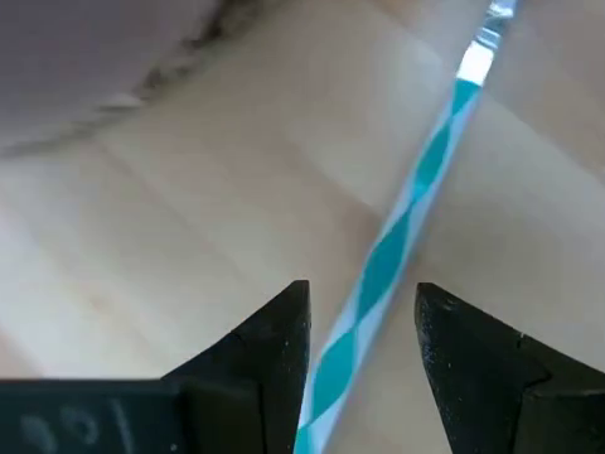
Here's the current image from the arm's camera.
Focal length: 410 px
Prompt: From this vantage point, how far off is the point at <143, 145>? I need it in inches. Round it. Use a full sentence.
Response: Relative to the camera, the point at <143, 145> sits at a depth of 6 inches.

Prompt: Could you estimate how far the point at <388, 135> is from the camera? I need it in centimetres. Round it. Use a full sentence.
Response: The z-distance from the camera to the point at <388, 135> is 11 centimetres.

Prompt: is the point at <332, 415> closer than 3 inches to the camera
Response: no

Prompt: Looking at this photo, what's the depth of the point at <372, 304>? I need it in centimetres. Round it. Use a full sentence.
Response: The distance from the camera to the point at <372, 304> is 12 centimetres.

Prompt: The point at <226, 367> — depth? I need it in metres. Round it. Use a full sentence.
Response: From the viewpoint of this photo, the point at <226, 367> is 0.06 metres away.

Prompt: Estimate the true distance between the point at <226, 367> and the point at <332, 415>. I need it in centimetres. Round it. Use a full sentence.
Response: The straight-line distance between the point at <226, 367> and the point at <332, 415> is 8 centimetres.

